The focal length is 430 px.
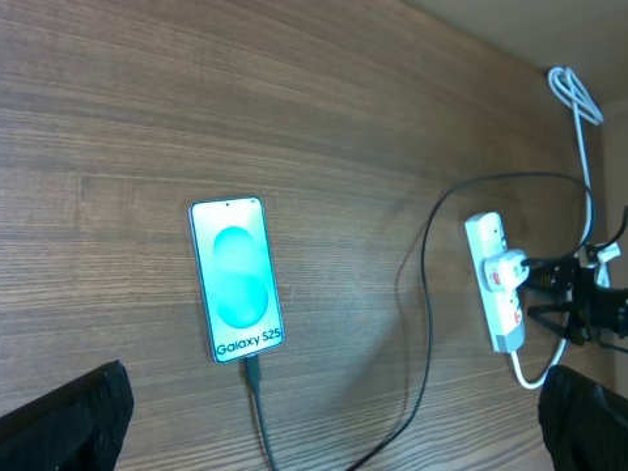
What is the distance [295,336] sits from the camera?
1.401 ft

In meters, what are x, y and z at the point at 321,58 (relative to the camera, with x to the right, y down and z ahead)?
(0.009, -0.195, 0.467)

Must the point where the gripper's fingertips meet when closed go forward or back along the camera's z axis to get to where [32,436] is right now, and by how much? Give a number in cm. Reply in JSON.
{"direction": "back", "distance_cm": 2.7}

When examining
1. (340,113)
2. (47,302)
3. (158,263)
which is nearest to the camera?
(47,302)

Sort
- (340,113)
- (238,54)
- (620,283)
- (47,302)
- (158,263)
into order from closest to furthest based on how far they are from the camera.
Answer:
(47,302)
(158,263)
(238,54)
(340,113)
(620,283)

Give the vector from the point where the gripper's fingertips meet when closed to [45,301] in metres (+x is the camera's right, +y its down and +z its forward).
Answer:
(-0.200, 0.014, 0.225)

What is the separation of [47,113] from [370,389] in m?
0.401

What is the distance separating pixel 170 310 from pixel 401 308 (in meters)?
0.267

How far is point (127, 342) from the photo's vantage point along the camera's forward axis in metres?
0.347

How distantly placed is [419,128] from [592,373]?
596 millimetres

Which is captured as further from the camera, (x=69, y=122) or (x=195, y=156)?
(x=195, y=156)

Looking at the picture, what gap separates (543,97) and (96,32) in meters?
0.696

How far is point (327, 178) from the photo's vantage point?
1.515ft

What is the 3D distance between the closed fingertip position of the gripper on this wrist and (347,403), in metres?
0.392

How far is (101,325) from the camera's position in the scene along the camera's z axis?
0.338 meters

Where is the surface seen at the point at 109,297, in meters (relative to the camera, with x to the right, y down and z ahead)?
(-0.159, 0.049, 0.342)

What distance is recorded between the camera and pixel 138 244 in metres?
0.356

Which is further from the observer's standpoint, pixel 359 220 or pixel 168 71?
pixel 359 220

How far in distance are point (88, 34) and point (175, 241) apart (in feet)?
0.582

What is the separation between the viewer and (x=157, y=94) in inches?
14.66

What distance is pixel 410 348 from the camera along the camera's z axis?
51.0 cm

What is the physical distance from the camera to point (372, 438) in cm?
47.0

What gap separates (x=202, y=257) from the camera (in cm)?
37.7

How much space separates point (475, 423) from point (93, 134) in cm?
56.7

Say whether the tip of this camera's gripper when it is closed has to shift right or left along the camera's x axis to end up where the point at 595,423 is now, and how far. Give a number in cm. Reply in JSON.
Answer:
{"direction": "right", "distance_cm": 4.5}

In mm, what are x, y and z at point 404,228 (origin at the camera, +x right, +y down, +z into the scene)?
(113, -9, 519)
